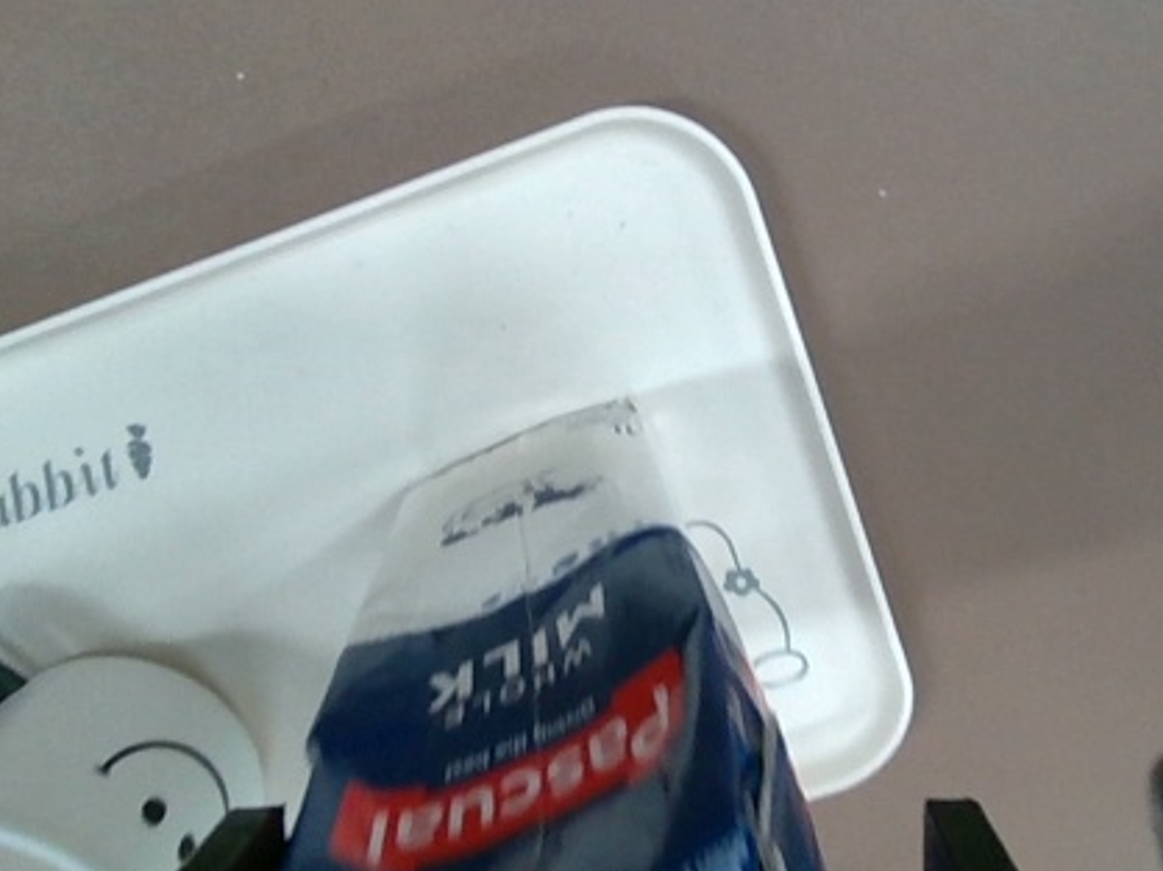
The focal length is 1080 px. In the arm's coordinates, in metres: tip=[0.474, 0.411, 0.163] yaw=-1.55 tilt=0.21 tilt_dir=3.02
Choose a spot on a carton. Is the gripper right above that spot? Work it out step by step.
Carton: at (563, 730)
Spot straight below the gripper: (649, 468)
Offset right in the picture ≈ -0.003 m
Offset up in the picture ≈ 0.028 m (measured in the arm's xy plane; from this camera angle, the point appears below the landing spot)
Picture right, in the arm's axes = (cos(yaw), sin(yaw)) = (cos(-1.55), sin(-1.55)) = (0.021, -1.000)
Picture up, in the arm's axes = (-sin(yaw), cos(yaw)) = (1.000, 0.021)
Move = offset right × picture right + offset up × picture up = -0.003 × (0.021, -1.000) + 0.028 × (1.000, 0.021) = (0.028, 0.004) m
Goal = tip + move = (0.474, 0.411) + (0.028, 0.004) = (0.502, 0.415) m
Distance to move = √(0.028² + 0.004²) = 0.028 m
Lined up (within 0.02 m)? 0.028 ≥ 0.02, so no
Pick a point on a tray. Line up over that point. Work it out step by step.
Tray: at (477, 343)
Spot straight below the gripper: (649, 468)
Offset right in the picture ≈ -0.048 m
Offset up in the picture ≈ 0.035 m
Picture right, in the arm's axes = (cos(yaw), sin(yaw)) = (cos(-1.55), sin(-1.55)) = (0.021, -1.000)
Picture up, in the arm's axes = (-sin(yaw), cos(yaw)) = (1.000, 0.021)
Move = offset right × picture right + offset up × picture up = -0.048 × (0.021, -1.000) + 0.035 × (1.000, 0.021) = (0.034, 0.049) m
Goal = tip + move = (0.474, 0.411) + (0.034, 0.049) = (0.508, 0.460) m
Distance to move = √(0.034² + 0.049²) = 0.060 m
Lined up before the move (within 0.02 m)? 0.060 ≥ 0.02, so no
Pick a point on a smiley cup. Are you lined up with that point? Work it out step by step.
Smiley cup: at (31, 825)
Spot straight below the gripper: (649, 468)
Offset right in the picture ≈ -0.148 m
Offset up in the picture ≈ -0.064 m
Picture right, in the arm's axes = (cos(yaw), sin(yaw)) = (cos(-1.55), sin(-1.55)) = (0.021, -1.000)
Picture up, in the arm's axes = (-sin(yaw), cos(yaw)) = (1.000, 0.021)
Move = offset right × picture right + offset up × picture up = -0.148 × (0.021, -1.000) + (-0.064) × (1.000, 0.021) = (-0.067, 0.147) m
Goal = tip + move = (0.474, 0.411) + (-0.067, 0.147) = (0.407, 0.558) m
Distance to move = √((-0.067)² + 0.147²) = 0.162 m
Lined up (within 0.02 m)? 0.162 ≥ 0.02, so no
